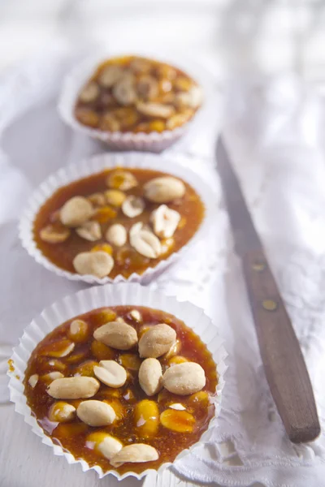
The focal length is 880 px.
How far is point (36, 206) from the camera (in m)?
0.354
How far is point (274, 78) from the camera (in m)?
0.427
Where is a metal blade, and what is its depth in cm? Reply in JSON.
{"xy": [236, 204], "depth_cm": 35.3}
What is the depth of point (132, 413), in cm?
27.2
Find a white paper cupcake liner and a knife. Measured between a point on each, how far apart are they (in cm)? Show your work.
White paper cupcake liner: at (94, 303), depth ≈ 30.6 cm
Knife: at (270, 317), depth ≈ 30.4 cm
Difference in the image plane ≈ 6.2 cm
Depth difference = 30.6 - 30.4 = 0.2 cm
Total distance = sqrt(difference in the image plane^2 + depth difference^2) = sqrt(6.2^2 + 0.2^2) = 6.2 cm
